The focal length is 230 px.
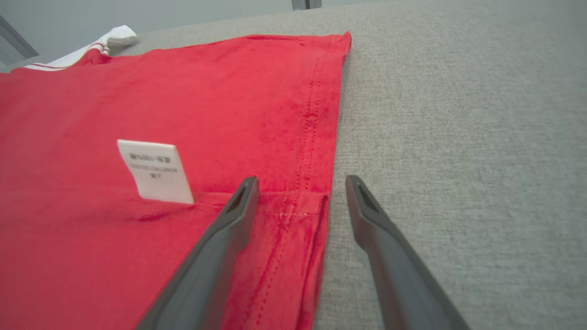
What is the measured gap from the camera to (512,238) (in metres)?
0.092

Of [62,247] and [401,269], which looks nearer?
[401,269]

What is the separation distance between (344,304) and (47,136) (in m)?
0.243

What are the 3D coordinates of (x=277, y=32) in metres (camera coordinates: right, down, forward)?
(-0.016, -0.134, 0.229)

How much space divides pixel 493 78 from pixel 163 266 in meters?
0.223

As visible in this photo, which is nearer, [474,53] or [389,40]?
[474,53]

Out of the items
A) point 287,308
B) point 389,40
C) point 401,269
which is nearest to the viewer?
point 401,269

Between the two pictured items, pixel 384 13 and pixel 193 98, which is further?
pixel 384 13

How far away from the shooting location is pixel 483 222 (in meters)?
0.097

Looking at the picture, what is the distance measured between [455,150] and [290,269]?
0.104 m

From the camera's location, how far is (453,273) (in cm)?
8.9

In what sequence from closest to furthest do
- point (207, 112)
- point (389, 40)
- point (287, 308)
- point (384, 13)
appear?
point (287, 308) < point (207, 112) < point (389, 40) < point (384, 13)

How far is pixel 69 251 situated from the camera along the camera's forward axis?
11.0cm

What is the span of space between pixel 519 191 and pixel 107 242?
0.658 ft

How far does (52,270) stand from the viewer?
0.105 meters

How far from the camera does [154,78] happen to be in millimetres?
196

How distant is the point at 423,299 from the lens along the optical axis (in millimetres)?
55

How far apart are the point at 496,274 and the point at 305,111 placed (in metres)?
0.118

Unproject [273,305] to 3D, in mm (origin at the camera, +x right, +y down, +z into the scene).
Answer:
(-8, 53, 85)

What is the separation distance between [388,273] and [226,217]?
0.185 ft

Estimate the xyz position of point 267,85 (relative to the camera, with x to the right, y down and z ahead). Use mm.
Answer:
(-19, -58, 166)

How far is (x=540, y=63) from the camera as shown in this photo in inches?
5.94

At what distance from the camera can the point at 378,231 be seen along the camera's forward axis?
0.076 m
